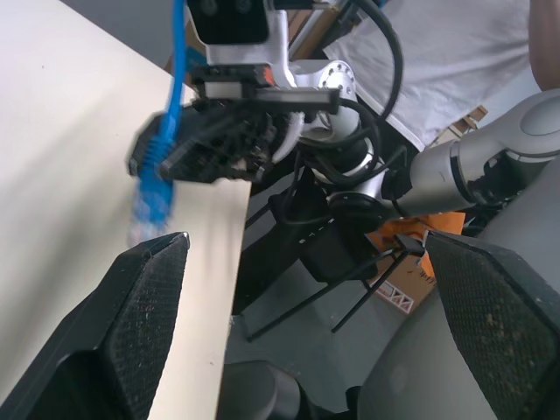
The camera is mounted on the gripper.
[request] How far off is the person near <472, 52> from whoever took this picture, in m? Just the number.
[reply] 0.916
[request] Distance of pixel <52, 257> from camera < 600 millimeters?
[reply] yes
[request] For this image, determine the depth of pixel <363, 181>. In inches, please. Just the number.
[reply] 13.8
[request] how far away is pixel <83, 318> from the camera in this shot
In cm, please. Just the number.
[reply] 6.0
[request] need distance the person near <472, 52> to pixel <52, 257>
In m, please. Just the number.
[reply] 1.063
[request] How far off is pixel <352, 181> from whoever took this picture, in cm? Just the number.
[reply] 34.5
